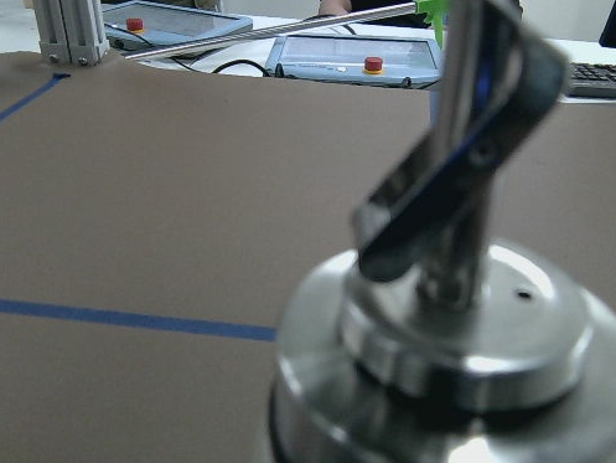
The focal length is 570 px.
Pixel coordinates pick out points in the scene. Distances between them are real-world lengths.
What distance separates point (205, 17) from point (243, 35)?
197mm

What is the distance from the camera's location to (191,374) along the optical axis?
0.29 metres

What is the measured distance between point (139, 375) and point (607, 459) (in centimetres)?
22.1

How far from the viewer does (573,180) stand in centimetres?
46.9

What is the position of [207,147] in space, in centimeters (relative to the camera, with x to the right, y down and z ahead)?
(-8.6, -7.3, 49.9)

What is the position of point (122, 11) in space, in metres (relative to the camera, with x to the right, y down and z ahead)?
(-0.361, -0.428, 1.128)

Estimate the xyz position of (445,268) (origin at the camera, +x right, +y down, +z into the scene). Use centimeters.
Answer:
(3.5, 1.0, 14.5)

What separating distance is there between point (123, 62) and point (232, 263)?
388mm

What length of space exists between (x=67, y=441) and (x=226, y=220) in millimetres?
184

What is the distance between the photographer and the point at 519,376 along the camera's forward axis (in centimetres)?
13.2

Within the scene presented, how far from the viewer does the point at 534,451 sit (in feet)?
0.42

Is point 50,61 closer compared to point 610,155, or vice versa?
point 610,155

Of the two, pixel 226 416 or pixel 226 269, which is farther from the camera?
pixel 226 269

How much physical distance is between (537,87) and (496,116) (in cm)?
1.0

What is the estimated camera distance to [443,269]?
0.479 feet

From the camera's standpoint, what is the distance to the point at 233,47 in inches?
41.00

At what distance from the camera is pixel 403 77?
0.87 m

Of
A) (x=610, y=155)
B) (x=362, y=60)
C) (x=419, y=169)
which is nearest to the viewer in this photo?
(x=419, y=169)

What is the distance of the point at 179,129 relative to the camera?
20.79 inches

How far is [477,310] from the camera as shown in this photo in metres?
0.15

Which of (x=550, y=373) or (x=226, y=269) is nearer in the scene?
(x=550, y=373)

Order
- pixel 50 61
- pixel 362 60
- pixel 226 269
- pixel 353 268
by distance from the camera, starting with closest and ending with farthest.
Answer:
pixel 353 268 < pixel 226 269 < pixel 50 61 < pixel 362 60

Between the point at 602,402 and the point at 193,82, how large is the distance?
56.5 cm
